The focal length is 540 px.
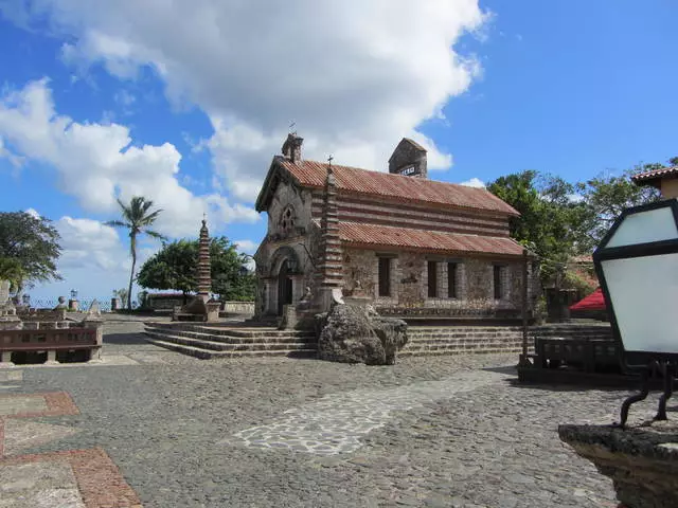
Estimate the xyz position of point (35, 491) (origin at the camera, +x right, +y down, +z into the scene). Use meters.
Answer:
(-2.65, 2.08, 4.75)

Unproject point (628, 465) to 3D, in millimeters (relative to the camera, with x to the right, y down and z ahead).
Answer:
(1131, 825, 2125)

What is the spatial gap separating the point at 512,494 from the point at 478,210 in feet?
80.4

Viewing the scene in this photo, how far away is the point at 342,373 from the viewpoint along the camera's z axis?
13.1 metres

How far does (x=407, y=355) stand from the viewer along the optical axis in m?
17.8

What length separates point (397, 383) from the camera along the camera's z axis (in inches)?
453

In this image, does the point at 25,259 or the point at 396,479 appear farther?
the point at 25,259

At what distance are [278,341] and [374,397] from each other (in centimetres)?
776

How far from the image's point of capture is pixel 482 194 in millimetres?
30922

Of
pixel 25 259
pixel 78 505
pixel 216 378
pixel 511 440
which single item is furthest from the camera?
pixel 25 259

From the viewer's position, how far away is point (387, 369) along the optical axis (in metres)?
14.2

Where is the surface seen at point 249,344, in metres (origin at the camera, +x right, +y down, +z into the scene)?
(-2.68, 2.71, 16.27)

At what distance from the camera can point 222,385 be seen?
10781 millimetres

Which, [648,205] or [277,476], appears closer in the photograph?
[648,205]

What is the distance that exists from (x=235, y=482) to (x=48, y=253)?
57.9 meters

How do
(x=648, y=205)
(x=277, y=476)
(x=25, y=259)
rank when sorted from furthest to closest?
(x=25, y=259), (x=277, y=476), (x=648, y=205)

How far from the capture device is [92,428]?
23.3 ft

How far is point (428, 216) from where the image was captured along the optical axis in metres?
26.8

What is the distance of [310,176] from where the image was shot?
952 inches

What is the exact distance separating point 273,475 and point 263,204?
22.1 m

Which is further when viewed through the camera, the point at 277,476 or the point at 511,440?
the point at 511,440

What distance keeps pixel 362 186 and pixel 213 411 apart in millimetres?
18100

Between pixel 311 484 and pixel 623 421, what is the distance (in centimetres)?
354
